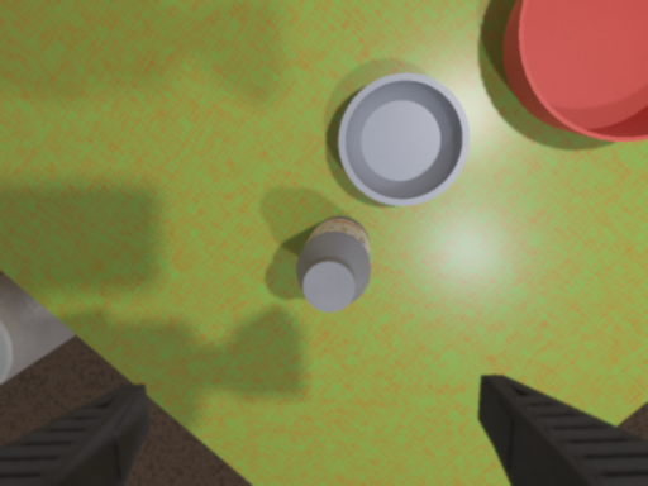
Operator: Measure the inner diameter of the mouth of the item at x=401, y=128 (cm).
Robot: 8cm
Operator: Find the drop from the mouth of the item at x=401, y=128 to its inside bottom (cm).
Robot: 3cm
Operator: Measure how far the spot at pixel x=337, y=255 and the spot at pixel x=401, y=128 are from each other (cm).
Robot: 13cm
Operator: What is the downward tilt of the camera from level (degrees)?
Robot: 78°
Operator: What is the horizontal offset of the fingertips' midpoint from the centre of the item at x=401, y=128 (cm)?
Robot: 7cm
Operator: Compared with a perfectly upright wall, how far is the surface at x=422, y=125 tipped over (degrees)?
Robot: 90°
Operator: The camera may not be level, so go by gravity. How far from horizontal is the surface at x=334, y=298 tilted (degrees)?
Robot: 0°
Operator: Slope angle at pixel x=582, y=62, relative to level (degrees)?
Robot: 0°
